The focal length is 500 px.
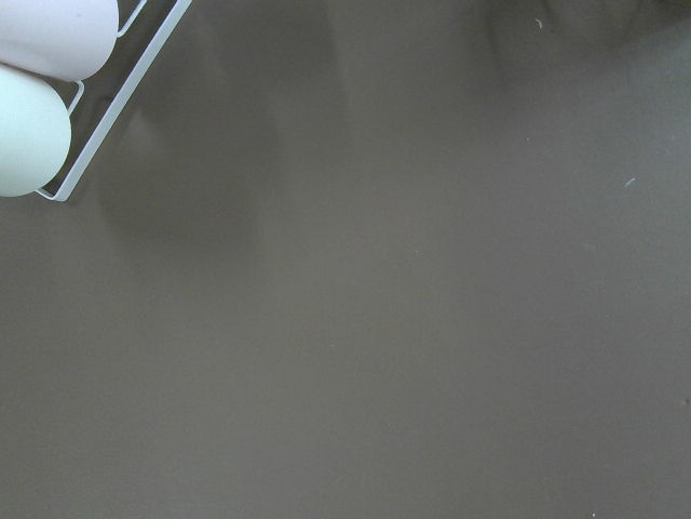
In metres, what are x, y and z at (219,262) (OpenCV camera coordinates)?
(-0.096, 0.000, 0.381)

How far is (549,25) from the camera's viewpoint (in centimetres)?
37.4

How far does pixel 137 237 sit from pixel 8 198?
0.347 ft

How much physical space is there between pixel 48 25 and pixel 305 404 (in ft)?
0.952

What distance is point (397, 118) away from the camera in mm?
377

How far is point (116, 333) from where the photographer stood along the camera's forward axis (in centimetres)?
38.3

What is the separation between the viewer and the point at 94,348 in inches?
15.12

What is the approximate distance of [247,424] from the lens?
381mm

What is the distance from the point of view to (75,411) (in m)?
0.384

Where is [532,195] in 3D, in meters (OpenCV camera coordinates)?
(0.139, -0.050, 0.375)

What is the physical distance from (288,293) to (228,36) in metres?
0.200

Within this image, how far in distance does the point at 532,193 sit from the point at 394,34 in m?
0.158

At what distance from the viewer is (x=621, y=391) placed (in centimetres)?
37.4

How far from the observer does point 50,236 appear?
0.385 meters

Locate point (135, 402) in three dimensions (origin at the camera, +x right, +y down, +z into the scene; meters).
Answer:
(-0.161, 0.107, 0.383)

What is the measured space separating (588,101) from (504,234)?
0.384 feet

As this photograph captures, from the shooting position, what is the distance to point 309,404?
0.380 metres

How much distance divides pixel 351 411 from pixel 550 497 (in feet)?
0.533
